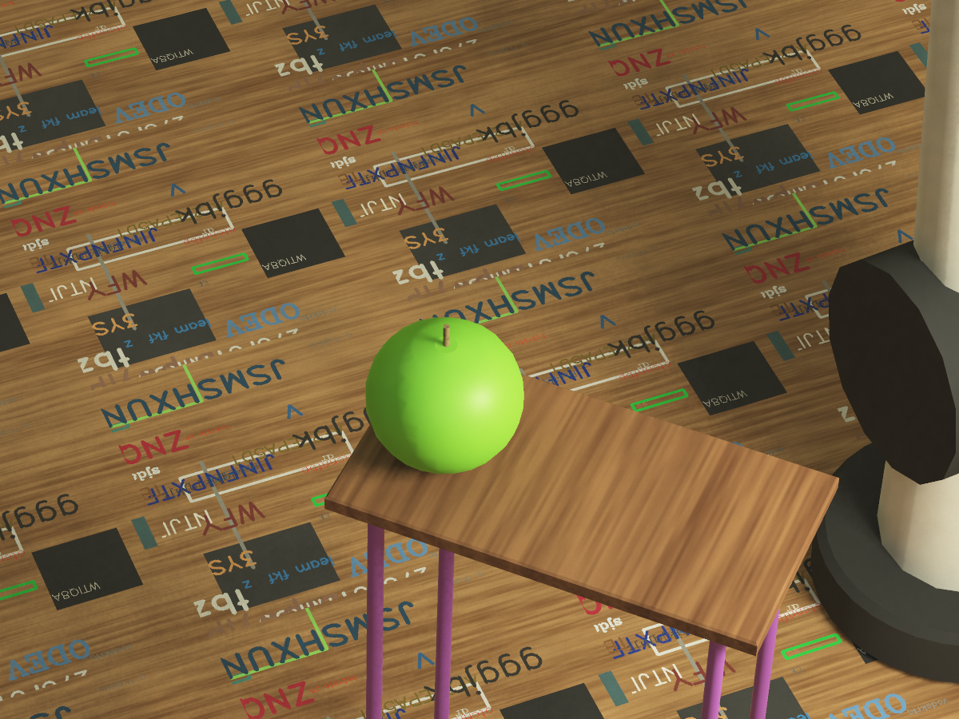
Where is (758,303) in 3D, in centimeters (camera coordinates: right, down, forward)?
(14.3, -2.8, 191.7)

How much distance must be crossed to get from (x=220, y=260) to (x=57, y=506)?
0.184 metres

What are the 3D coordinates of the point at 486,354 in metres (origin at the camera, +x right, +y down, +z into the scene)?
(0.003, -0.002, 1.444)

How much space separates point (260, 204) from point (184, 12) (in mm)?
158

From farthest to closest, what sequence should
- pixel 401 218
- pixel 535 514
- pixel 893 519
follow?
1. pixel 401 218
2. pixel 893 519
3. pixel 535 514

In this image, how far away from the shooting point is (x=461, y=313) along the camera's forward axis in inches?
75.04

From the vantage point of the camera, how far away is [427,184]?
6.465 feet

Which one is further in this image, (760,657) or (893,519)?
(893,519)

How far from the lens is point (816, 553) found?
1.771 metres

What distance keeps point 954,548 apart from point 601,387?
0.231 metres

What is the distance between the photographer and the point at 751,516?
1462 mm

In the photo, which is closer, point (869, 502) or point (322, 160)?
point (869, 502)

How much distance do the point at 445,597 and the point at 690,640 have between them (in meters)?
0.191

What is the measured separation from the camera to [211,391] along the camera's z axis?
186.4 cm

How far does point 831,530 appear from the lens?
1.765 metres

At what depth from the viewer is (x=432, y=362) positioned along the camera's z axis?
4.715ft

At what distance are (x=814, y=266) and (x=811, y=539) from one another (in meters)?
0.492

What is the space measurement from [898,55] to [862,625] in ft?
1.393

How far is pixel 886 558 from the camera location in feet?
5.756

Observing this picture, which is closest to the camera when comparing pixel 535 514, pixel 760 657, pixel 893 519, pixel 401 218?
pixel 535 514

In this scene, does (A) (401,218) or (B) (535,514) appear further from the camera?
(A) (401,218)

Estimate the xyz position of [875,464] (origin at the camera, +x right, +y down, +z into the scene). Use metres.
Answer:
(0.190, 0.050, 1.795)

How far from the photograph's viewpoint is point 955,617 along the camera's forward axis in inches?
68.14
